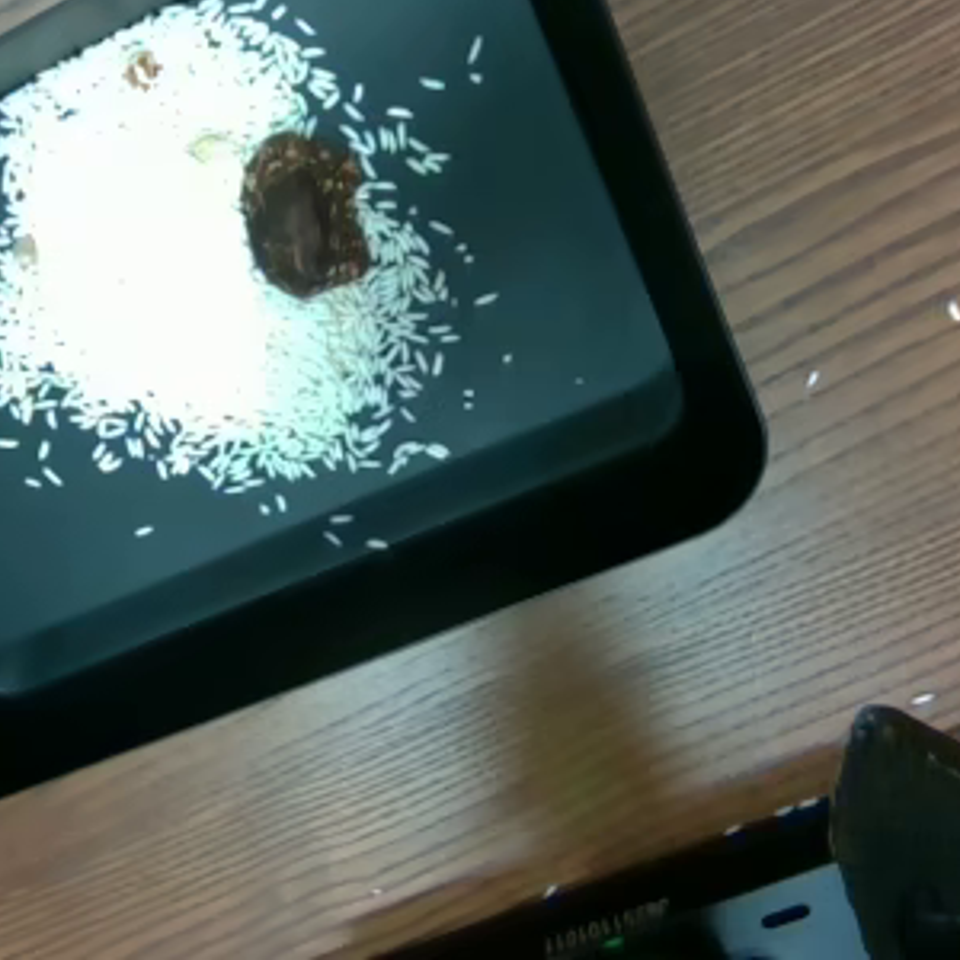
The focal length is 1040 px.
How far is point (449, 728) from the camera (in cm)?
34.8
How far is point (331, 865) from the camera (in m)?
0.372
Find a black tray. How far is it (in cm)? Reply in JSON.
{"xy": [4, 673], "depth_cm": 34.6}
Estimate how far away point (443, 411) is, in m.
0.305
